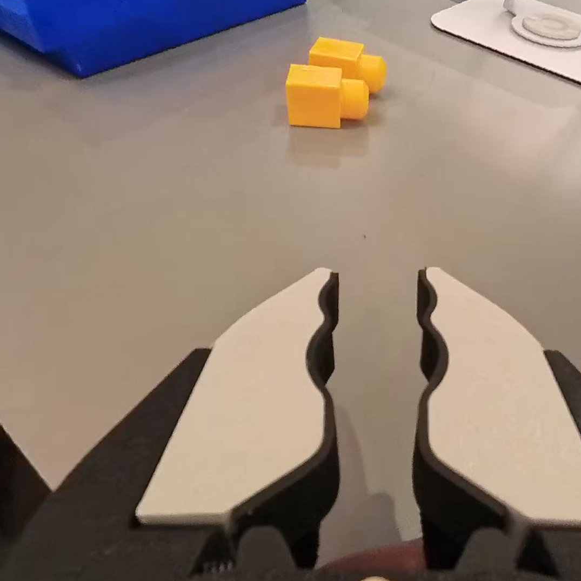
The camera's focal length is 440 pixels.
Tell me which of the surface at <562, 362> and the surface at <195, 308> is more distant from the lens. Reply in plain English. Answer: In terms of distance to the camera, between the surface at <562, 362> and the surface at <195, 308> the larger belongs to the surface at <195, 308>.
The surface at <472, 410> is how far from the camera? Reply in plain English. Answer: In this image, the depth of the surface at <472, 410> is roughly 73 mm.
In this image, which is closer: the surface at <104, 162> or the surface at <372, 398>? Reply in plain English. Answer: In this photo, of the surface at <104, 162> and the surface at <372, 398>, the one closer to the camera is the surface at <372, 398>.
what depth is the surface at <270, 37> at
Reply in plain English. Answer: The distance from the camera to the surface at <270, 37> is 447 mm.
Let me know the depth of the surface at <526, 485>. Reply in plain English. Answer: By my estimate, the surface at <526, 485> is 59 mm from the camera.
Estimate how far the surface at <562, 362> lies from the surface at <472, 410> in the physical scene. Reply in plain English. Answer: The surface at <472, 410> and the surface at <562, 362> sit about 25 mm from each other.
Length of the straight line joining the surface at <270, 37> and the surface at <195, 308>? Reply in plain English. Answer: The vector from the surface at <270, 37> to the surface at <195, 308> has a length of 336 mm.
